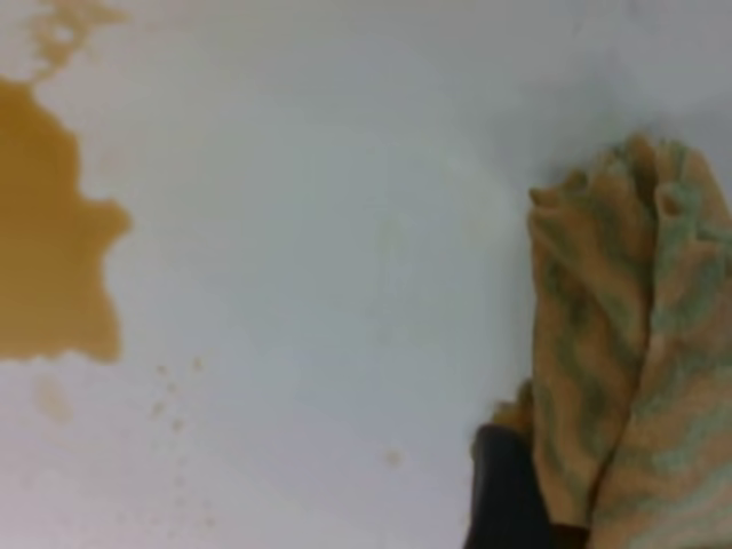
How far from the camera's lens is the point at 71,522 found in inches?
8.96

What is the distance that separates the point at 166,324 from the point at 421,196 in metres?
0.089

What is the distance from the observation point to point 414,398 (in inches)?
8.65

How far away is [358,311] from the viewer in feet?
0.714

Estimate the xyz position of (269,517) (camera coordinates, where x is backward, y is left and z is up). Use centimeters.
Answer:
(-22.5, 2.7, -7.2)

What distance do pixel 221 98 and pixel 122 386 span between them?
0.312ft

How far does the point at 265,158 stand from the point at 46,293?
8.2cm

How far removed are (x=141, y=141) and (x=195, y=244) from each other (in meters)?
0.035

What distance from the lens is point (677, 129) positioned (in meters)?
0.212

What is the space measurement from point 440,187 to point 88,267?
11.3 centimetres

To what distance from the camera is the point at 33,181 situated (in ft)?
0.718

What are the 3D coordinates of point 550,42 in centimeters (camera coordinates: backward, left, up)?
(-21.3, -6.0, 7.7)

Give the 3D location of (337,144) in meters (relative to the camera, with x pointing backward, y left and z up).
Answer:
(-0.213, 0.005, 0.046)

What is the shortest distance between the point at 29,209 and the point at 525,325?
0.159 meters

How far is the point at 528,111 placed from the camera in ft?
0.710

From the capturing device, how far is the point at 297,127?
0.213m

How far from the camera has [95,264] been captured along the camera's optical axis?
21.9 centimetres

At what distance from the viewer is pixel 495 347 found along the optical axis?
0.710 ft
